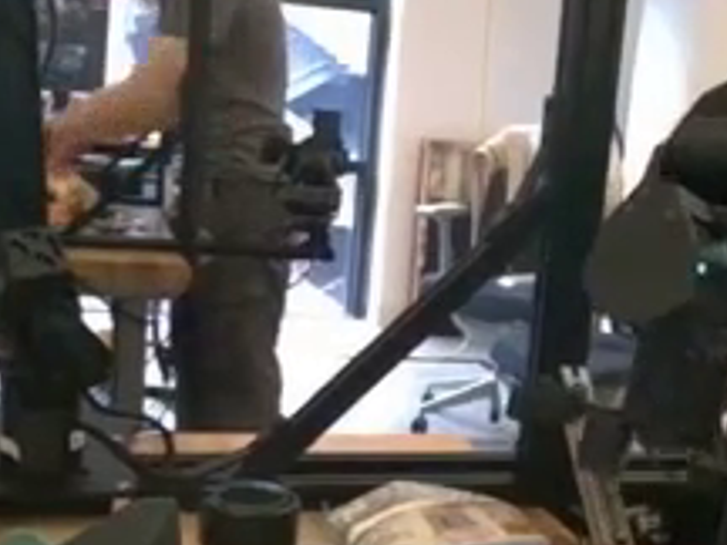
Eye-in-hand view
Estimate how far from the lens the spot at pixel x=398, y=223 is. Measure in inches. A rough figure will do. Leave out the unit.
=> 184
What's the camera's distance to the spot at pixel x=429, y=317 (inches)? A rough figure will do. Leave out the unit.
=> 30
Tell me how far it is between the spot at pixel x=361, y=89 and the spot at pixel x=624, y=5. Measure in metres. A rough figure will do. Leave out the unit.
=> 3.94
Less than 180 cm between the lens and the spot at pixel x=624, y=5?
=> yep
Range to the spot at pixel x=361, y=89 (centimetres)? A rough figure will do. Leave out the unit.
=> 465
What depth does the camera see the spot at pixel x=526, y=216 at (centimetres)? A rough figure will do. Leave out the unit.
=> 77
